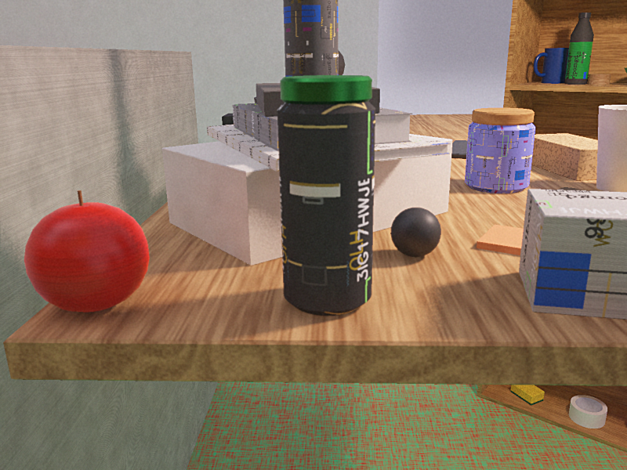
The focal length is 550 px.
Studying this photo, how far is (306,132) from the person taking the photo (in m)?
0.325

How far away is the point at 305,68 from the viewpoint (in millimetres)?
522

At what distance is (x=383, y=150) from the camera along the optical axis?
0.464 meters

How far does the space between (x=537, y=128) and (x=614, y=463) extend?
99.9 centimetres

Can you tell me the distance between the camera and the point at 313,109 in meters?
0.322

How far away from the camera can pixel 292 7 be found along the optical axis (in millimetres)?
510

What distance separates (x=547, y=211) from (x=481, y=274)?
0.092m

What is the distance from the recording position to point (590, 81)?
57.92 inches

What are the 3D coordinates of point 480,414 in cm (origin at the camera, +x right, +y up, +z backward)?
(53.4, -57.4, -174.3)

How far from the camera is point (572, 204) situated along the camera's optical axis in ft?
1.215

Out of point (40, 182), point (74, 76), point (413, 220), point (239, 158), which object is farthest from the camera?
point (74, 76)

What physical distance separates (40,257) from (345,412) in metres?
1.554

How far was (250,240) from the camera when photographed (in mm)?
450

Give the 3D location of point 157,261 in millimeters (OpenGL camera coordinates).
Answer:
(-134, -23, -471)

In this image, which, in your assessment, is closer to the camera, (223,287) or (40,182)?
(223,287)

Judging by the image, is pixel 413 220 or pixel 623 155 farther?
pixel 623 155

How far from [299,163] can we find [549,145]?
0.591 metres
